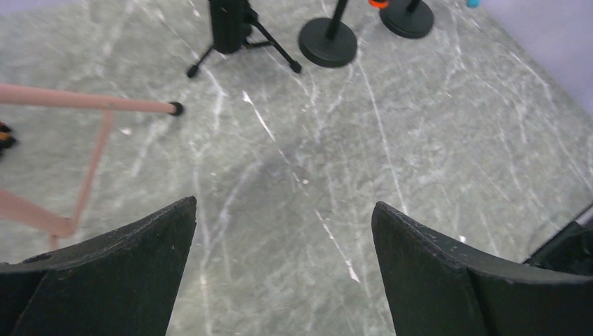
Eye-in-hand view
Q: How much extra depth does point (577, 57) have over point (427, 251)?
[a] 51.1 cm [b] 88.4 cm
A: a
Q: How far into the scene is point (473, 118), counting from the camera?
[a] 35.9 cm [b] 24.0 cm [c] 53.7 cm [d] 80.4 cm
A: c
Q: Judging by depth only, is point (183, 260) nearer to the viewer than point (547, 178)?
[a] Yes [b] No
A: a
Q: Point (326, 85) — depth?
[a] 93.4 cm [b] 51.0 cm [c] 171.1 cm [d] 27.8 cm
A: b
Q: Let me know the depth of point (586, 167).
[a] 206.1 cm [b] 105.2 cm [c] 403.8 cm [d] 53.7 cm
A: d
